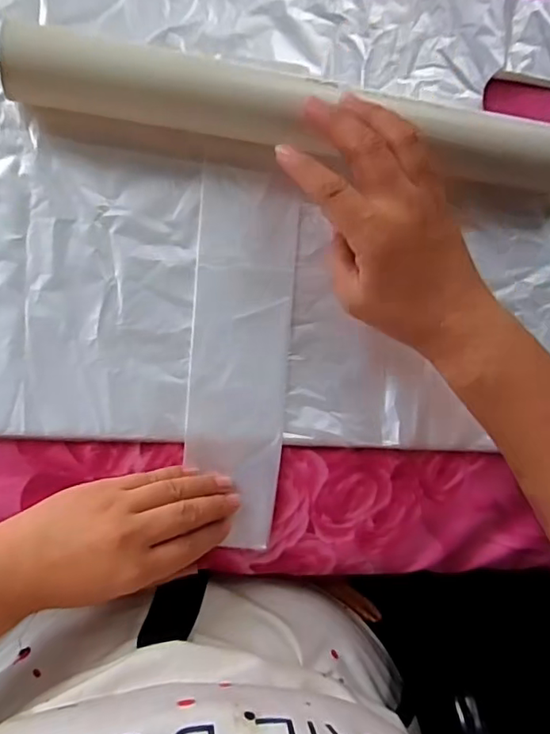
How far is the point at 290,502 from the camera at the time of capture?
0.362 m

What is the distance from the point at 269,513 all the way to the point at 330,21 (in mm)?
315

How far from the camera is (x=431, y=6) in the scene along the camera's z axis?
37.8cm

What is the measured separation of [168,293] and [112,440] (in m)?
0.099

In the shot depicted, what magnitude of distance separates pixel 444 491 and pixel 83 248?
286 millimetres

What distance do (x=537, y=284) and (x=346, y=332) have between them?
138 mm

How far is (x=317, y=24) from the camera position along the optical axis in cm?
36.7

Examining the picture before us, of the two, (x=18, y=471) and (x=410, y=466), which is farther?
(x=410, y=466)

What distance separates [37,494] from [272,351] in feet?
0.573

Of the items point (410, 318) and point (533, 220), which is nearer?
point (410, 318)

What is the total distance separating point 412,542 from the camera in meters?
0.382

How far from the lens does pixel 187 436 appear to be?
347 millimetres

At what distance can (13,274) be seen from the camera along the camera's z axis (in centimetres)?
32.7

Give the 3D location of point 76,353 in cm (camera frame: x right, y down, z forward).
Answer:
(-12.3, -0.8, 33.4)

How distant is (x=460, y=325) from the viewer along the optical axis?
0.306 metres

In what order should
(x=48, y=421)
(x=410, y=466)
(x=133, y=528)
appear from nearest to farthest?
(x=133, y=528)
(x=48, y=421)
(x=410, y=466)

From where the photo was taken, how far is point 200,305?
35.0cm

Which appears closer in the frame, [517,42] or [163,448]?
[163,448]

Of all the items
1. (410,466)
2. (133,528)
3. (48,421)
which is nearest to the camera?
(133,528)

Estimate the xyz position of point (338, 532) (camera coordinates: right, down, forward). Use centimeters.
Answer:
(4.2, 11.3, 37.1)

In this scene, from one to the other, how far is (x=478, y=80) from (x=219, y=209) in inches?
7.54

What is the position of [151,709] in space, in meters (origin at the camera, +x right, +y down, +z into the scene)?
(-0.057, 0.158, 0.241)

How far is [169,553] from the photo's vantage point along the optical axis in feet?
1.001
